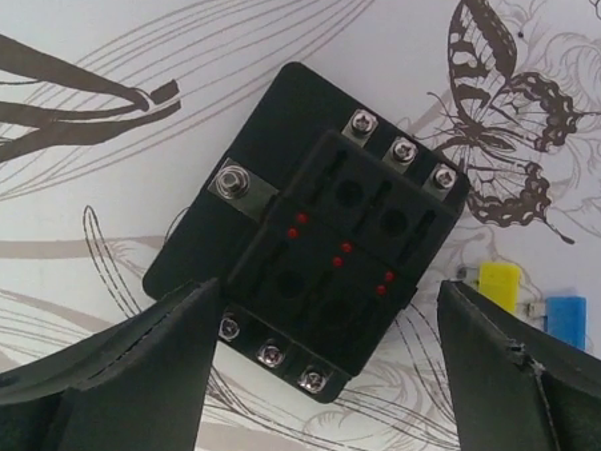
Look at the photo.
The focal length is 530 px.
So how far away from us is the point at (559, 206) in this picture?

16.8 cm

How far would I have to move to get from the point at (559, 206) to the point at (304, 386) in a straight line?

10.1 cm

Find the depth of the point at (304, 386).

15.8 cm

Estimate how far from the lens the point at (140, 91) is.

16.6 cm

